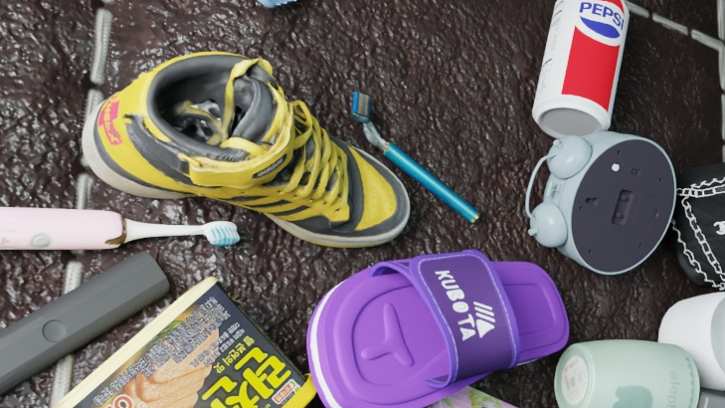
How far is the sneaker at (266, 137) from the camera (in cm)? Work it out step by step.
Edge pixels: (85, 122), (411, 209)
Real size across the view: about 22.8 cm
Size in pixels = sqrt((411 - 85)^2 + (209 - 122)^2) = 337 px
Focal length: about 910 px
Depth = focal length * real size / size in pixels = 910 * 22.8 / 337 = 61.6 cm
